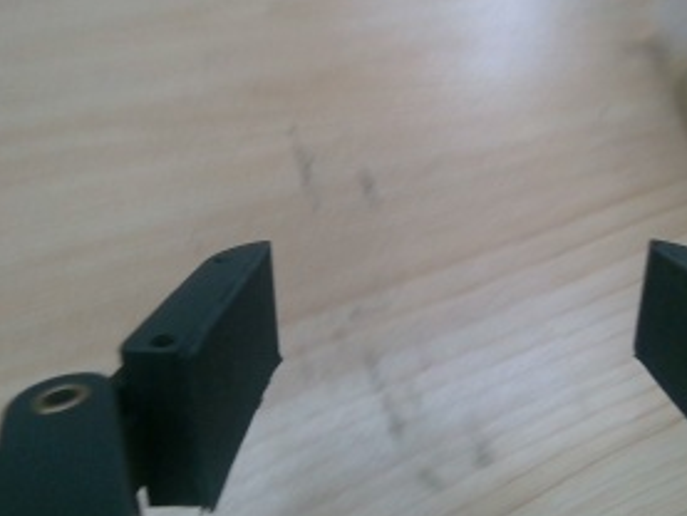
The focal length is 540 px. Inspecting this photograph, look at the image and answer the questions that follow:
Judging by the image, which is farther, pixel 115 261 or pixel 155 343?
pixel 115 261

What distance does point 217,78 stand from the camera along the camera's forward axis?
0.24 metres

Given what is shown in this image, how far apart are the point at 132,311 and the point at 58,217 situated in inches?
1.97

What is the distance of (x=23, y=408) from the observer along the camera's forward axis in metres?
0.07

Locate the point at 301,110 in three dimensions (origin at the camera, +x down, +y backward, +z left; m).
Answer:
(-0.061, -0.224, 0.017)

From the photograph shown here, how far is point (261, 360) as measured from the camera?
0.317 ft

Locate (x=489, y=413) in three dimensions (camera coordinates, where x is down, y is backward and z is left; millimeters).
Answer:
(46, -156, -43)

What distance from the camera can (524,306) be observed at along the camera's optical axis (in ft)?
0.57

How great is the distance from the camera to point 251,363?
0.300 ft

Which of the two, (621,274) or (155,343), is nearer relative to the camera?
(155,343)

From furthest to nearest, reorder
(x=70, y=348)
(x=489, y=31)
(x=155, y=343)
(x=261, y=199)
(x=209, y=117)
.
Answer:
(x=489, y=31)
(x=209, y=117)
(x=261, y=199)
(x=70, y=348)
(x=155, y=343)

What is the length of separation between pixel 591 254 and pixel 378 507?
0.361 feet

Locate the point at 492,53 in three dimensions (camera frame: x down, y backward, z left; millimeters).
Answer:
(-94, -240, -69)

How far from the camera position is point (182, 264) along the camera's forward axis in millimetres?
188

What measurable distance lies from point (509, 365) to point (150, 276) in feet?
0.39

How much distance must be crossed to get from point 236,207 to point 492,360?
10.4 centimetres

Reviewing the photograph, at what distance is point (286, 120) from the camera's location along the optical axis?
0.725 ft

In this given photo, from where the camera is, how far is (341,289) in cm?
18.0

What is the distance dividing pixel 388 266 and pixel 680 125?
14.4 cm

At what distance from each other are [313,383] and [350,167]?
0.09 meters

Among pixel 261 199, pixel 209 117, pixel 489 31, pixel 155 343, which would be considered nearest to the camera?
pixel 155 343

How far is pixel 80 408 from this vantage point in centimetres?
6.7
